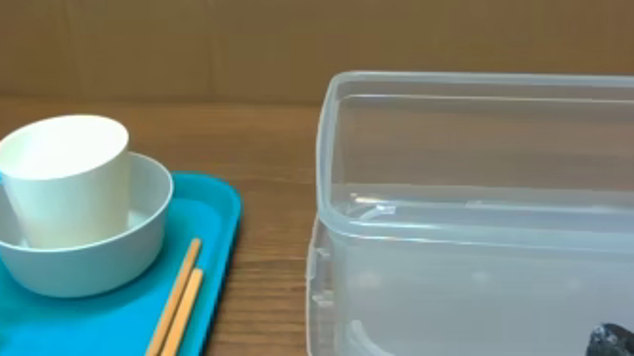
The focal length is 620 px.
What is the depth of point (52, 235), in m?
0.347
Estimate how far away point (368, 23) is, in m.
0.591
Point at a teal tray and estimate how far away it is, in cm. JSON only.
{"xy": [69, 343], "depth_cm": 34.1}
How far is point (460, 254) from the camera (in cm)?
26.3
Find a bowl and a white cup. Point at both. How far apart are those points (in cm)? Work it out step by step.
Bowl: pixel (89, 267), depth ~ 35.0 cm
White cup: pixel (59, 160), depth ~ 35.5 cm
Difference in the image plane ~ 6.4 cm
Depth difference = 35.5 - 35.0 = 0.5 cm
Straight-line distance = sqrt(difference in the image plane**2 + depth difference**2) = sqrt(6.4**2 + 0.5**2) = 6.4 cm
